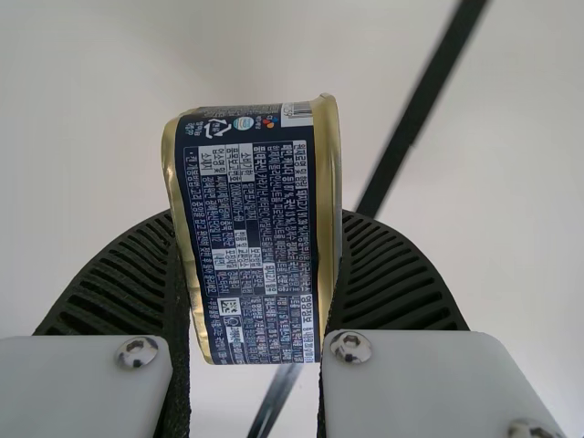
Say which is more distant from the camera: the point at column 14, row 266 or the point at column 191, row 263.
the point at column 14, row 266
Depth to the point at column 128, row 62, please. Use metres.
0.221 metres
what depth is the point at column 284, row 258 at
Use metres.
0.100 metres
